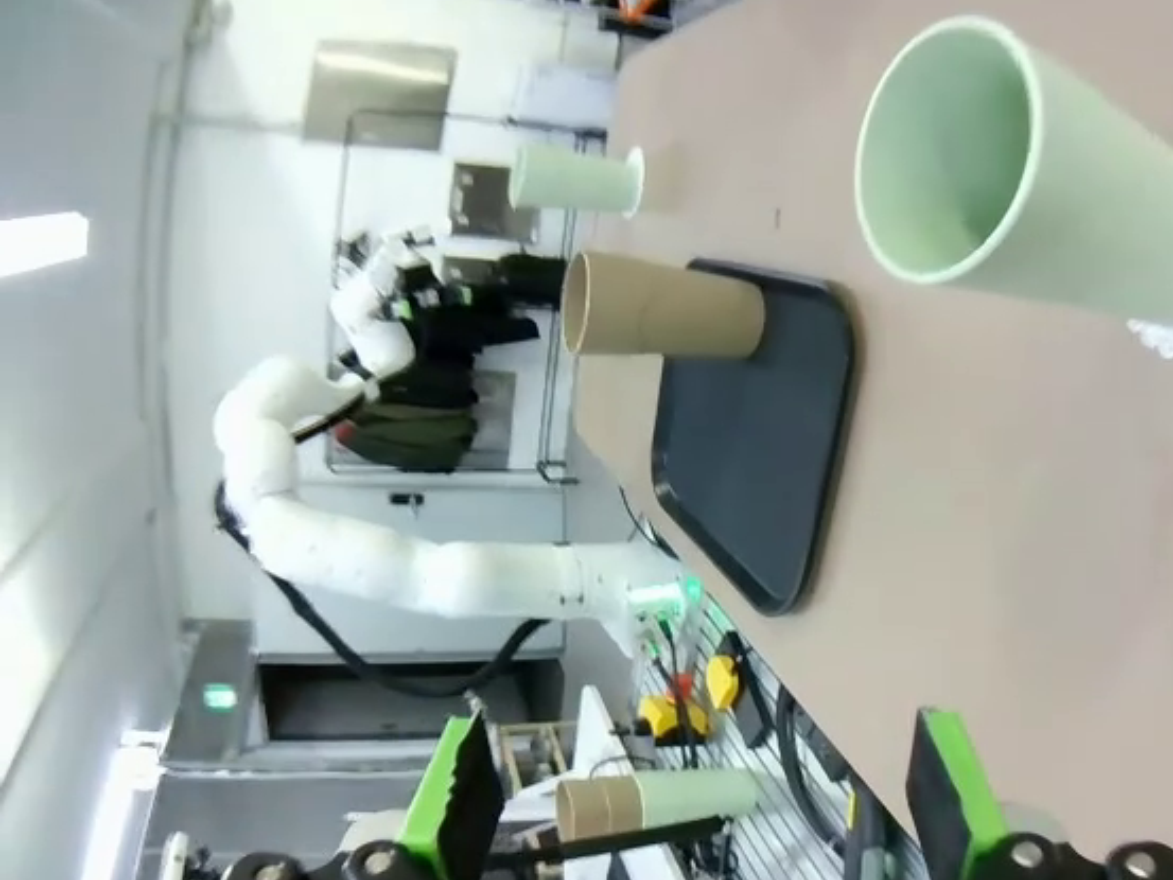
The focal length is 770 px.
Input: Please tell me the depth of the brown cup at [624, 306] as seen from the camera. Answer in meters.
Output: approximately 0.575 m
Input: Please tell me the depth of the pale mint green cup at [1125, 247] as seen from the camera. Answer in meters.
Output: approximately 0.200 m
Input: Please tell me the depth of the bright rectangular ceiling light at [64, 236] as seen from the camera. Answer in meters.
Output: approximately 2.137 m
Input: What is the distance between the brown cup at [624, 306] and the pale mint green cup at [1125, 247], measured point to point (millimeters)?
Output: approximately 424 mm
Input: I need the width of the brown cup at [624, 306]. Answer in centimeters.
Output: approximately 7.1 cm
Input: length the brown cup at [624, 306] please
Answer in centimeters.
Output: approximately 16.8 cm
